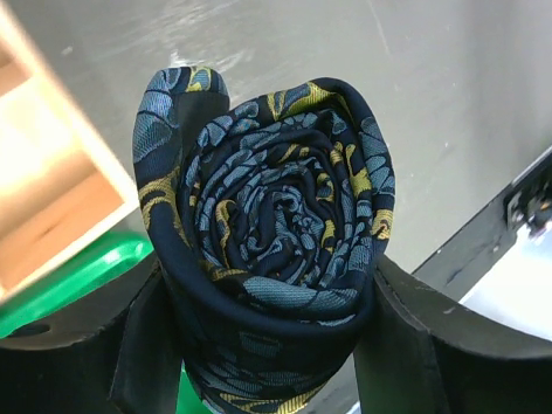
Query: Could you work out the distance between point 174,174 and point 112,116 (centimetres)? Digits only.
Result: 18.9
Query: depth of point 174,174
Give it in centimetres. Digits only.
Result: 9.9
Query: So how much further back is point 463,48 than point 395,305, then (centimetres)? Digits only.
Result: 34.8
Query: point 46,91 vs point 138,50, which is further away
Result: point 138,50
Query: please estimate depth for point 370,145
Give it in centimetres. Digits only.
Result: 10.8
